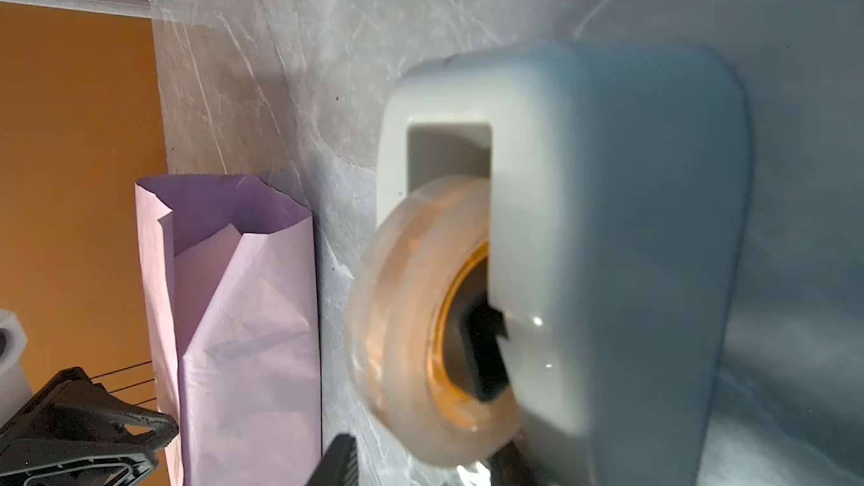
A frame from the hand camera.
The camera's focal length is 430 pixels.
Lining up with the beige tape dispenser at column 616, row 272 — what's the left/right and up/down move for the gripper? Right: 0.029 m / up: 0.052 m
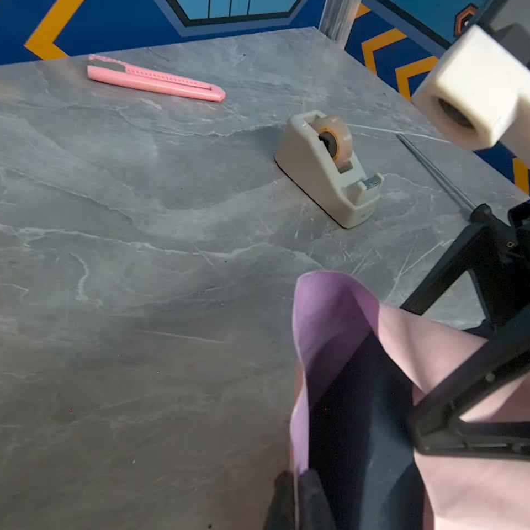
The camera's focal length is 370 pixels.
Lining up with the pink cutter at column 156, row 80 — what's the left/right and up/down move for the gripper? Left: 0.150 m / up: 0.088 m
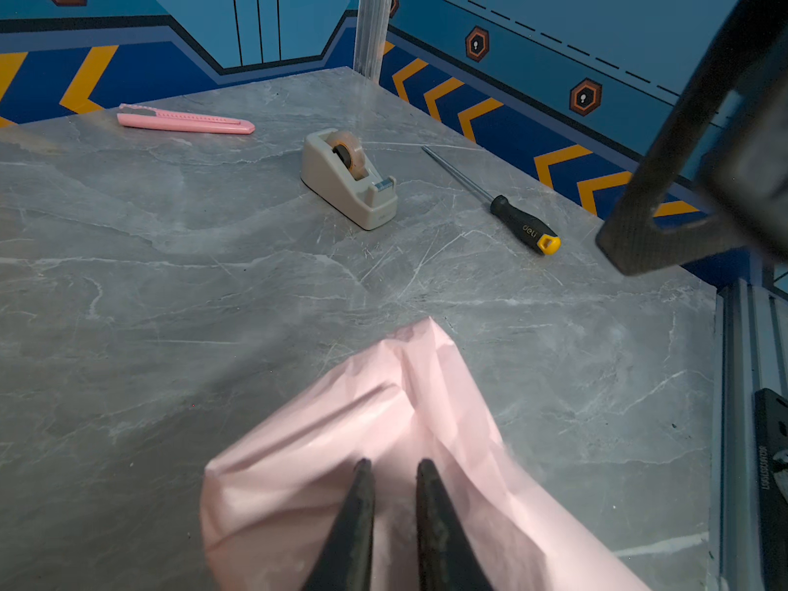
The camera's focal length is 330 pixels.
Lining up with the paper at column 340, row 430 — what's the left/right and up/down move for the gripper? Left: 0.016 m / up: 0.009 m
